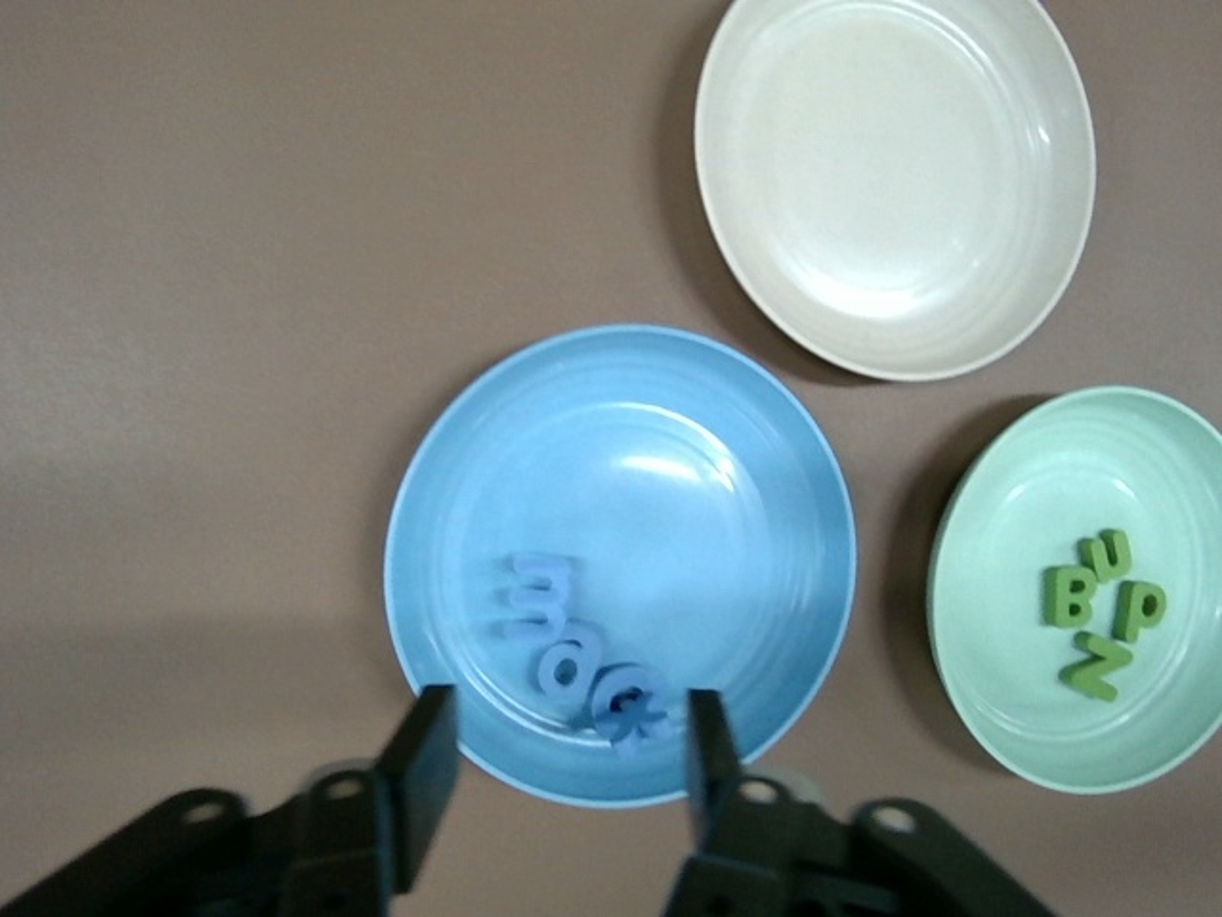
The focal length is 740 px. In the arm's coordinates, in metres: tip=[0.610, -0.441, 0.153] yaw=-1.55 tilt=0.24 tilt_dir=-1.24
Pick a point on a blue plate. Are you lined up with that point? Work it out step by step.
Blue plate: at (621, 520)
Spot straight below the gripper: (510, 609)
Error right in the picture ≈ 0.049 m
Error up in the picture ≈ 0.036 m
Picture right, in the arm's axes = (cos(yaw), sin(yaw)) = (cos(-1.55), sin(-1.55)) = (0.021, -1.000)
Picture up, in the arm's axes = (-sin(yaw), cos(yaw)) = (1.000, 0.021)
Move = error right × picture right + error up × picture up = 0.049 × (0.021, -1.000) + 0.036 × (1.000, 0.021) = (0.037, -0.048) m
New position = tip + move = (0.610, -0.441) + (0.037, -0.048) = (0.647, -0.489) m
Length of the move = √(0.037² + (-0.048)²) = 0.061 m
Lined up (within 0.02 m)? 0.061 ≥ 0.02, so no
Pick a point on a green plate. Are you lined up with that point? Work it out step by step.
Green plate: at (1096, 459)
Spot straight below the gripper: (510, 609)
Error right in the picture ≈ 0.298 m
Error up in the picture ≈ 0.059 m
Picture right, in the arm's axes = (cos(yaw), sin(yaw)) = (cos(-1.55), sin(-1.55)) = (0.021, -1.000)
Picture up, in the arm's axes = (-sin(yaw), cos(yaw)) = (1.000, 0.021)
Move = error right × picture right + error up × picture up = 0.298 × (0.021, -1.000) + 0.059 × (1.000, 0.021) = (0.065, -0.297) m
New position = tip + move = (0.610, -0.441) + (0.065, -0.297) = (0.675, -0.738) m
Length of the move = √(0.065² + (-0.297)²) = 0.304 m
Lined up (within 0.02 m)? 0.304 ≥ 0.02, so no
